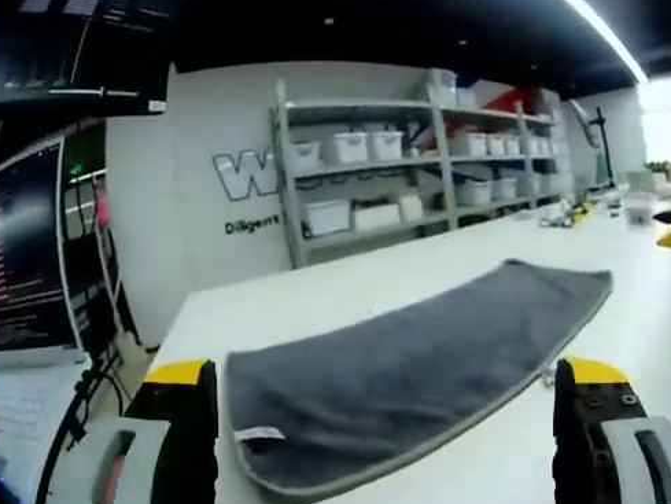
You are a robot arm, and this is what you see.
the white table at [625, 305] camera range: 12.1 inches
distance camera to the surface at [507, 154]: 114.8 inches
sensor-to-surface at [308, 62] distance: 104.7 inches
the surface at [443, 302] or the grey towel at [412, 367] in front: The grey towel at [412, 367]
the surface at [393, 235] distance to camera: 123.0 inches
the surface at [174, 324] depth value: 27.9 inches
camera-to-surface at [321, 159] distance: 96.9 inches
